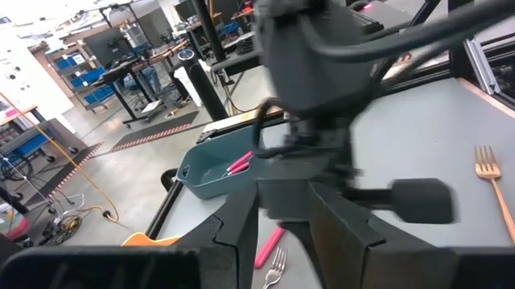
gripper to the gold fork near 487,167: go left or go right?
right

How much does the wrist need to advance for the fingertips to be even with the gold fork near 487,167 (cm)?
approximately 25.3 cm

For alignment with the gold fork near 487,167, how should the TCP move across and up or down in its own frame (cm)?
right: 32.6 cm, down: 10.3 cm

